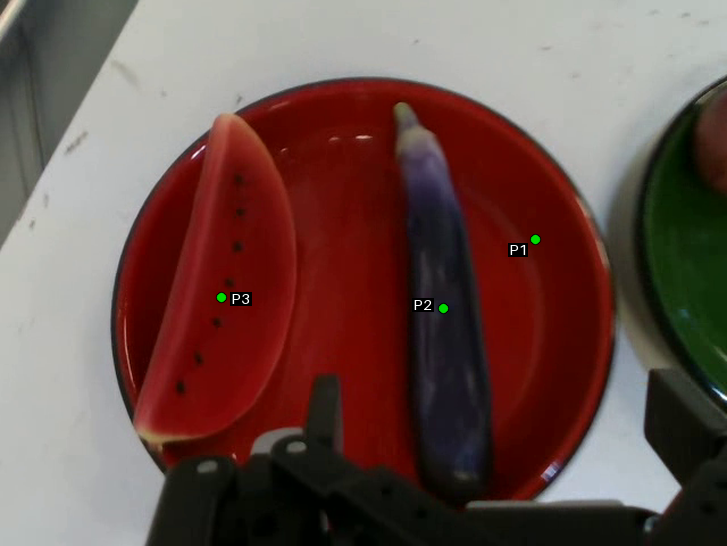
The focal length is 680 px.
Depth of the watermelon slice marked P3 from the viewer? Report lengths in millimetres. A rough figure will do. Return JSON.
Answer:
{"result_mm": 307}
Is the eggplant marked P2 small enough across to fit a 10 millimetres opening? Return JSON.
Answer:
{"result": false}
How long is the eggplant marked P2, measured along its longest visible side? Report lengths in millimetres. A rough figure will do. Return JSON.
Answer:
{"result_mm": 184}
